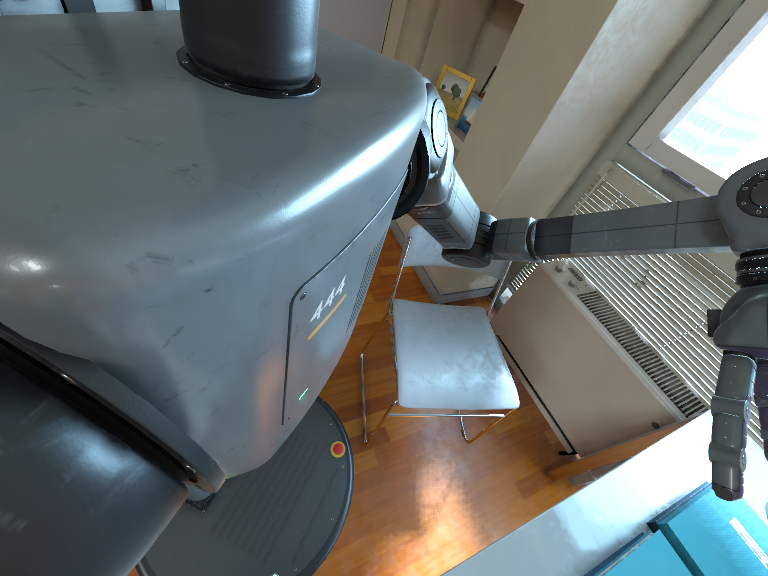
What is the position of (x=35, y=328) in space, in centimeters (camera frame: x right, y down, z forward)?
(-8.6, 1.0, 7.9)

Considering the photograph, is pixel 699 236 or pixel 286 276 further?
pixel 699 236

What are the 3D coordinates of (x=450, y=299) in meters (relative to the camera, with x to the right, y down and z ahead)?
(0.400, 0.069, 1.929)

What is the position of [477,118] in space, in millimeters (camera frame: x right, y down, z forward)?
(418, -758, 1435)

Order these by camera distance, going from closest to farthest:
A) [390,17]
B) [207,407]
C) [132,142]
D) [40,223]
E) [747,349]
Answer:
1. [40,223]
2. [132,142]
3. [207,407]
4. [747,349]
5. [390,17]

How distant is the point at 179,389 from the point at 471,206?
0.536 meters

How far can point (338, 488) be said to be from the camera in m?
0.951

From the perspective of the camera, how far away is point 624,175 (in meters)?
1.264

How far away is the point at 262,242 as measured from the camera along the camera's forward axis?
105 mm

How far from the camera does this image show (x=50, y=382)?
0.094 m

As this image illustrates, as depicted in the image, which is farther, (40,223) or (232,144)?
(232,144)

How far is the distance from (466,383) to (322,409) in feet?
1.625

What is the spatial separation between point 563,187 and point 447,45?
39.15 inches

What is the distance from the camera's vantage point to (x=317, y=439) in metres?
1.023

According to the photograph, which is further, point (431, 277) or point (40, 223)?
point (431, 277)

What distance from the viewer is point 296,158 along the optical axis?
4.78 inches

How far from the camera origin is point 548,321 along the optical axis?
4.587 feet

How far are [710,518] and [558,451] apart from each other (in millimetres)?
940

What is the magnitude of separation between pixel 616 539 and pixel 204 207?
2.811 ft

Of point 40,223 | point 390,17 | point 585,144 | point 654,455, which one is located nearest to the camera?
point 40,223

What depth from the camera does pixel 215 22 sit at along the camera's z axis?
5.13 inches

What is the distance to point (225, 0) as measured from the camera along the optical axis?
12.5cm

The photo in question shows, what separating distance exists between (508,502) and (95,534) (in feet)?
5.100
